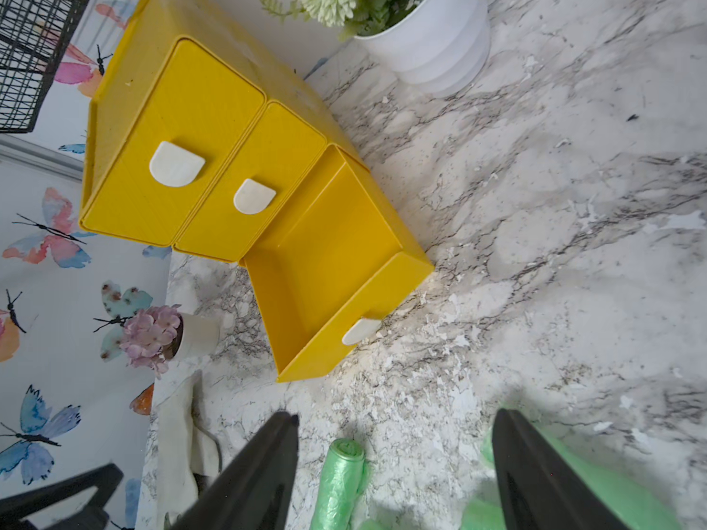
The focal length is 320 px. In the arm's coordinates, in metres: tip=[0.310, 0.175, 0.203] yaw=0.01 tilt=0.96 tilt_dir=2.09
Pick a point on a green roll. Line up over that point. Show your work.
Green roll: at (344, 462)
Spot straight below the gripper: (534, 395)
Offset right in the picture ≈ -0.169 m
Offset up in the picture ≈ -0.061 m
Picture right, in the arm's axes = (cos(yaw), sin(yaw)) = (cos(0.01), sin(0.01)) = (1.000, 0.010)
Picture up, in the arm's axes = (-sin(yaw), cos(yaw)) = (-0.010, 1.000)
Move = offset right × picture right + offset up × picture up = -0.169 × (1.000, 0.010) + (-0.061) × (-0.010, 1.000) = (-0.168, -0.063) m
New position = tip + move = (0.310, 0.175) + (-0.168, -0.063) = (0.142, 0.112) m
Distance to move = √((-0.168)² + (-0.063)²) = 0.179 m
Lined up already (within 0.02 m)? 0.179 ≥ 0.02, so no
